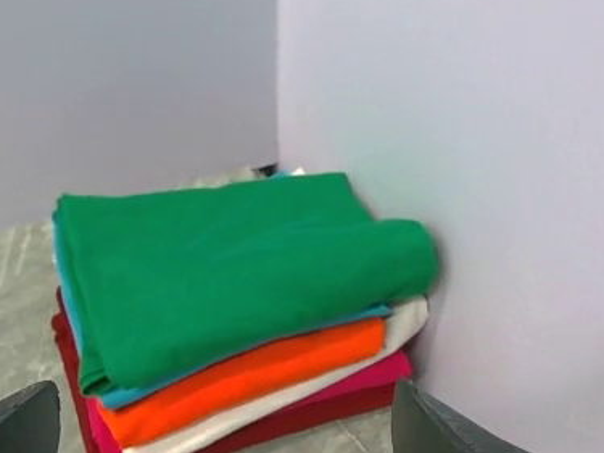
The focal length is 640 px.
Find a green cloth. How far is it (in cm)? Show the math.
Position in the image: (187, 276)
Opposite edges: (71, 296), (433, 241)
Apparent span = √((433 − 71)² + (296 − 241)²) = 366 px
Real span ≈ 27.4 cm
Depth = focal length × real span ÷ apparent span = 640 × 27.4 ÷ 366 = 47.9 cm
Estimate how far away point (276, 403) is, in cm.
47.7
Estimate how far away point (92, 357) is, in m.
0.45
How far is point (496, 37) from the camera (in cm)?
35.0
